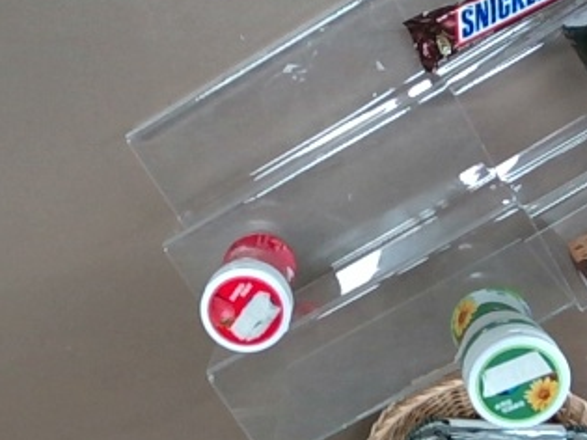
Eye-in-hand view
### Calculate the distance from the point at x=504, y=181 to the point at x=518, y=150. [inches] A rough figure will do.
Straight line: 1 inch.

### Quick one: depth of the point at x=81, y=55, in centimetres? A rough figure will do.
Roughly 56 centimetres.

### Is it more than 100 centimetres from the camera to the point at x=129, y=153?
No.

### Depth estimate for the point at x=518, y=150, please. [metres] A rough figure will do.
0.56 metres.

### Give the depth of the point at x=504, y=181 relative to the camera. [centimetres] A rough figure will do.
56 centimetres from the camera.

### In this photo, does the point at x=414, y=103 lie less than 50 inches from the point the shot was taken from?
Yes.

